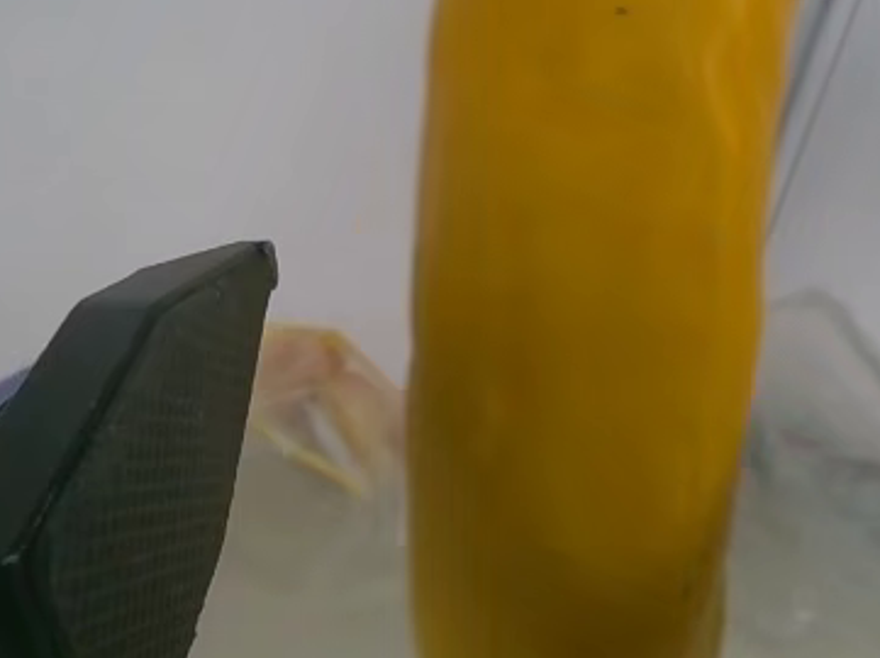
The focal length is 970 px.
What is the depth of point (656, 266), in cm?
8.4
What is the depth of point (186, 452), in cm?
7.9
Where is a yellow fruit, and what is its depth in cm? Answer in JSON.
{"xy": [603, 222], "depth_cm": 8.6}
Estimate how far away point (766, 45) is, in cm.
8.8
